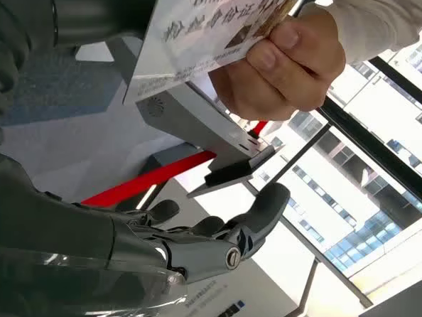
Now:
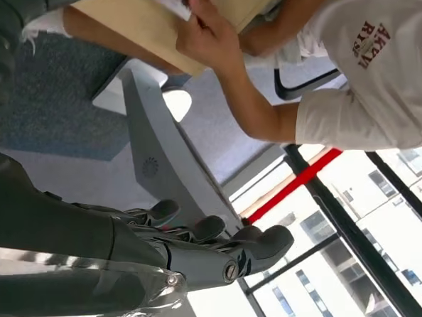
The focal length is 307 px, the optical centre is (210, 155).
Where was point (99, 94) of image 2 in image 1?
[79, 48]
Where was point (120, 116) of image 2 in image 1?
[105, 65]
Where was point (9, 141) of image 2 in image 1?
[8, 117]
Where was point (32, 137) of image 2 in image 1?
[28, 108]
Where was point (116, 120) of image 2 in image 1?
[102, 70]
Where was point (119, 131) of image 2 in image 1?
[107, 80]
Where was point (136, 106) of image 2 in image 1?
[121, 50]
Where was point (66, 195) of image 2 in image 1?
[74, 154]
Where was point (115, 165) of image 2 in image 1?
[111, 114]
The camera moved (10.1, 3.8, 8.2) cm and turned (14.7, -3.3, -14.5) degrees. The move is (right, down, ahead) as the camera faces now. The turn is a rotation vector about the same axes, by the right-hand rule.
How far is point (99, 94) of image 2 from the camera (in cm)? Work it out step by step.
Match in image 1: (79, 48)
Lens distortion: small
Corrected for the turn = (79, 48) rotated by (-14.7, 3.3, 14.5) degrees = (126, 107)
Parallax in x = 126 − 99 = 27 px
Pixels from centre = 126 − 210 = -84 px
Depth = (focal length × move right − pixels from centre × move ahead) / parallax = (307 × 10.1 − (-84) × 8.2) / 27 = (3100.7 − (-688.8)) / 27 = 3789.5 / 27 = 140.4 cm
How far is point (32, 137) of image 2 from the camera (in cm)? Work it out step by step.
Match in image 1: (28, 108)
Lens distortion: small
Corrected for the turn = (28, 108) rotated by (-14.7, 3.3, 14.5) degrees = (62, 147)
Parallax in x = 62 − 32 = 30 px
Pixels from centre = 62 − 210 = -148 px
Depth = (focal length × move right − pixels from centre × move ahead) / parallax = (307 × 10.1 − (-148) × 8.2) / 30 = (3100.7 − (-1213.6)) / 30 = 4314.3 / 30 = 143.8 cm
